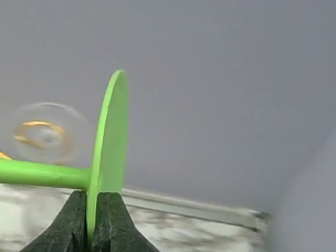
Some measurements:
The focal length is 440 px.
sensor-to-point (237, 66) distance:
55 cm
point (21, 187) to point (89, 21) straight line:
31 cm
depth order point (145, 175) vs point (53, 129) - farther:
point (145, 175)
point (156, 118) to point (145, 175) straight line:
13 cm
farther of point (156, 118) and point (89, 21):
point (156, 118)
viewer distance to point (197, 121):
62 cm
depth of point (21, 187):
68 cm
